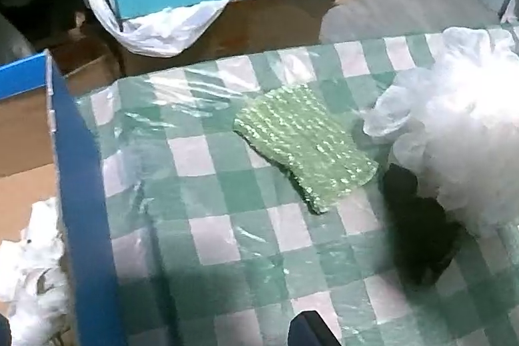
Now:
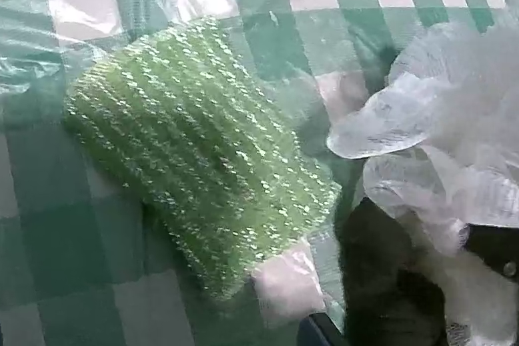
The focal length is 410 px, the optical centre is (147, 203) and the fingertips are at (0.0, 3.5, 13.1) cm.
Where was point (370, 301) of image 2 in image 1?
[401, 214]
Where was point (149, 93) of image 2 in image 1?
[279, 115]
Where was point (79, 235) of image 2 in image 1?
[248, 184]
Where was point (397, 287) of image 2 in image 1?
[415, 206]
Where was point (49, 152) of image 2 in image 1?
[228, 144]
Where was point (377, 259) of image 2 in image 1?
[401, 192]
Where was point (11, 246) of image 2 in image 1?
[212, 187]
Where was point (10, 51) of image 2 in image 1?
[201, 95]
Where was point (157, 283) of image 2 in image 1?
[289, 208]
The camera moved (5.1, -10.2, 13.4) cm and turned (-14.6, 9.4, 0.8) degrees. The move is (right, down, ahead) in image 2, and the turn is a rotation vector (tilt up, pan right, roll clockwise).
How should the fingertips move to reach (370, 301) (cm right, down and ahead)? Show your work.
Match in image 1: (401, 214)
Lens distortion: noticeable, but triangulation still works here
With the camera's turn undone = (401, 214) rotated by (14.6, -9.4, -0.8) degrees = (320, 108)
Disparity in y = 108 − 301 = -193 px
Pixels from centre = 108 − 203 = -95 px
Depth = (focal length × move down − pixels from centre × move ahead) ÷ disparity = (410 × (-10.2) − (-95) × 13.4) ÷ (-193) = (-4182 − (-1273)) ÷ (-193) = -2909 ÷ (-193) = 15.1 cm
Right of the camera ≈ 9.4 cm
Down from the camera ≈ 4.1 cm
From the fingertips = (right, down, depth) − fingertips = (9.4, 4.1, 15.1) − (0.0, 3.5, 13.1) = (9.4, 0.6, 2.0) cm
Would the fingertips close on that exact spot? no
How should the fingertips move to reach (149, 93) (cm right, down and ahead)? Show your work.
Match in image 1: (279, 115)
Lens distortion: small
With the camera's turn undone = (279, 115) rotated by (14.6, -9.4, -0.8) degrees = (214, 1)
Disparity in y = 1 − 93 = -92 px
Pixels from centre = 1 − 203 = -202 px
Depth = (focal length × move down − pixels from centre × move ahead) ÷ disparity = (410 × (-10.2) − (-202) × 13.4) ÷ (-92) = (-4182 − (-2706.8)) ÷ (-92) = -1475.2 ÷ (-92) = 16.0 cm
Right of the camera = (x − centre x) × depth ÷ focal length = (149 − 147) × 16.0 ÷ 410 = 0.1 cm
Down from the camera = (y − centre y) × depth ÷ focal length = (93 − 203) × 16.0 ÷ 410 = -4.3 cm
From the fingertips = (right, down, depth) − fingertips = (0.1, -4.3, 16.0) − (0.0, 3.5, 13.1) = (0.1, -7.8, 2.9) cm
Would the fingertips close on that exact spot? no
